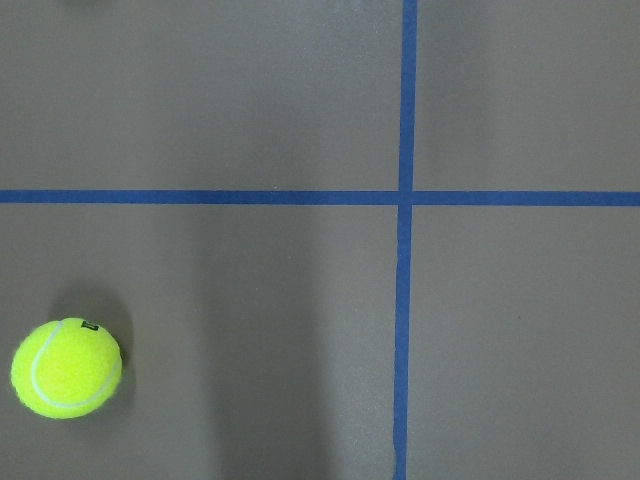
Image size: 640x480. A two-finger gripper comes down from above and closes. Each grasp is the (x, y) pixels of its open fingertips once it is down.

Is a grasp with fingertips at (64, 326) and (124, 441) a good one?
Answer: No

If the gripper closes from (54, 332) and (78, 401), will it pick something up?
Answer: No

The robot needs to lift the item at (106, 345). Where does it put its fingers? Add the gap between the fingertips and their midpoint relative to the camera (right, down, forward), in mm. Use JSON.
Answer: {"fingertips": [[42, 307], [104, 421]], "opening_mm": 90, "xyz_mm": [-170, 87, 317]}

